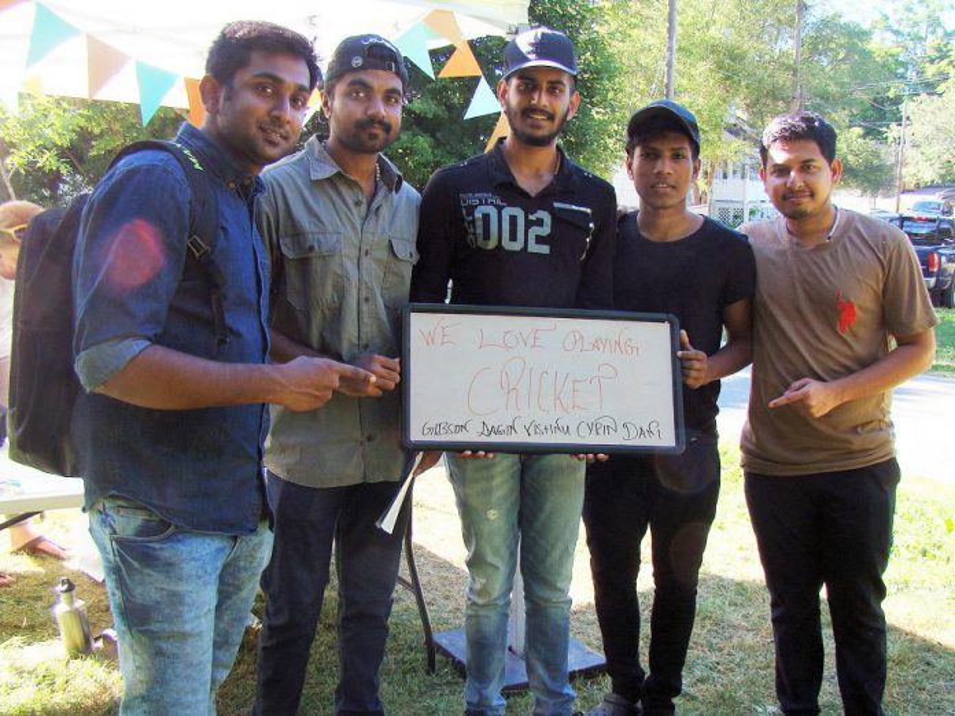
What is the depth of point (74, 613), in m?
3.539
